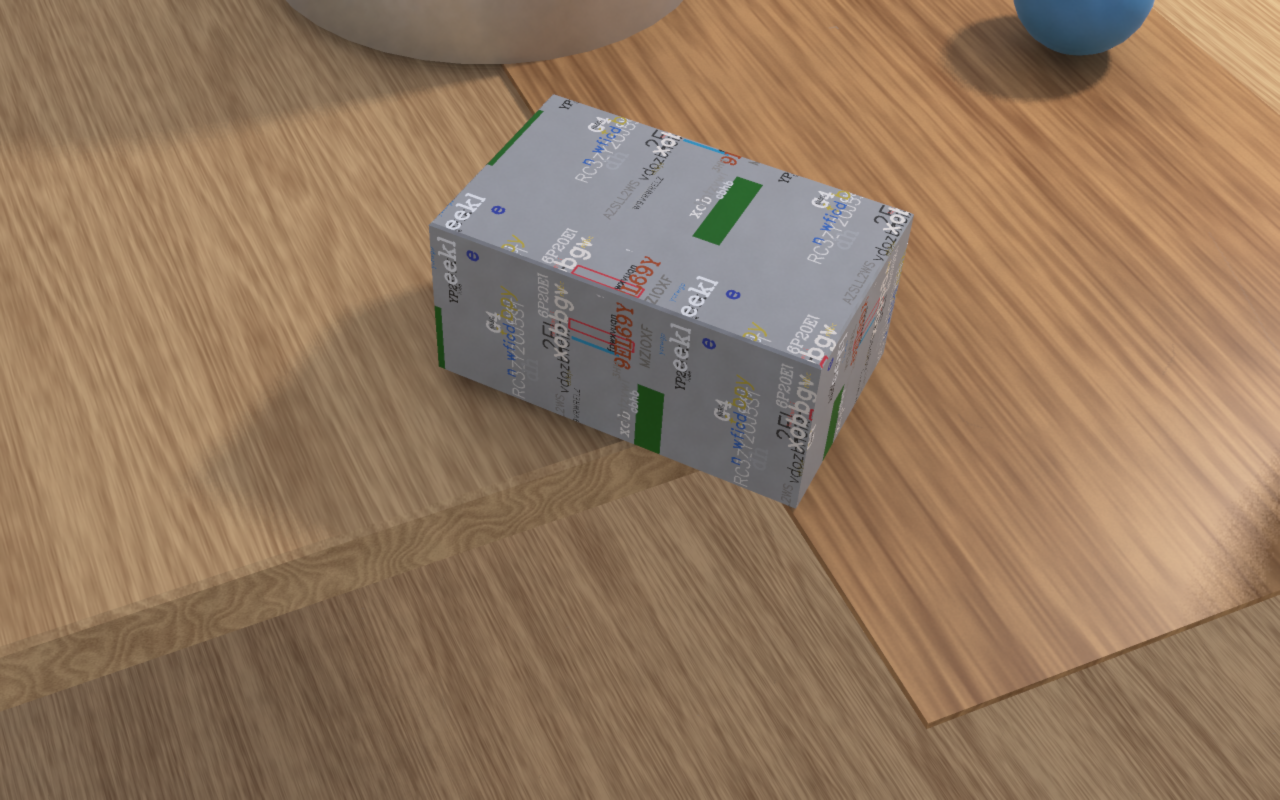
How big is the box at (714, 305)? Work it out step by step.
Actual span ~ 14.1 cm
Edge pixels: (451, 201), (873, 368)
Span in the image = sqrt((873 - 451)**2 + (368 - 201)**2) = 454 px
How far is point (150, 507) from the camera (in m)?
0.451
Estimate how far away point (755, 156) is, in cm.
57.7
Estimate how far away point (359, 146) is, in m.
0.575
